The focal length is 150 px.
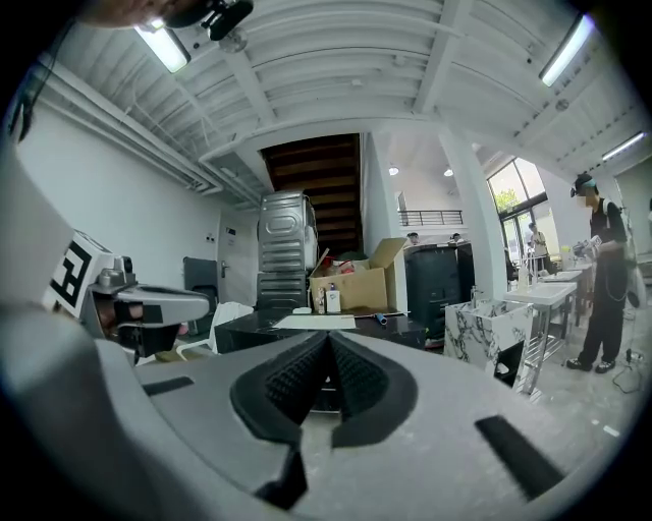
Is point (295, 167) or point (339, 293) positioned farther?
point (295, 167)

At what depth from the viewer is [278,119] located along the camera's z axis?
1.337 m

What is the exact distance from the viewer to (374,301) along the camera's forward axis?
1.045 m

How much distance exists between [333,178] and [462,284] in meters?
2.115

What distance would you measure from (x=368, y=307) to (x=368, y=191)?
1695 mm

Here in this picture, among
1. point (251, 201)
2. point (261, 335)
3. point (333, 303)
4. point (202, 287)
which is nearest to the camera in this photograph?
point (261, 335)

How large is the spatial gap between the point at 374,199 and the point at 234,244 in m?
2.870

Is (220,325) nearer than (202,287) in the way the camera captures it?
Yes

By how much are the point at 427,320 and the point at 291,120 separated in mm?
2416

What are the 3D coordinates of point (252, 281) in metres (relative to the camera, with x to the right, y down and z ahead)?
(-1.837, 0.601, 3.487)

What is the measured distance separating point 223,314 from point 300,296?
67.7 centimetres

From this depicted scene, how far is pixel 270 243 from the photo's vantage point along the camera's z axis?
1446 mm

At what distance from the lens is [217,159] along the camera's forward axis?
167.3cm

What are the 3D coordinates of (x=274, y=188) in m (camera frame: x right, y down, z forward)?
(-0.784, -1.005, 2.091)

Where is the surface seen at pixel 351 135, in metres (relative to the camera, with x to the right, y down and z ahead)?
(0.310, -1.551, 1.657)

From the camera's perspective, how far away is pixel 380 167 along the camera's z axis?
1359 millimetres

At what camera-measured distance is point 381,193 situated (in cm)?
143.8

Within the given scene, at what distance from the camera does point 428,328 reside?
4.051ft

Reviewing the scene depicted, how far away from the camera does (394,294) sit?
1.241 metres

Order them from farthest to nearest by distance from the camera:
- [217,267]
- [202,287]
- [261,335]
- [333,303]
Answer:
[217,267]
[202,287]
[333,303]
[261,335]

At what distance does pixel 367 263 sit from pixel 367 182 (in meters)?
1.263

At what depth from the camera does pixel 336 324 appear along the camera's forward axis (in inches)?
30.31
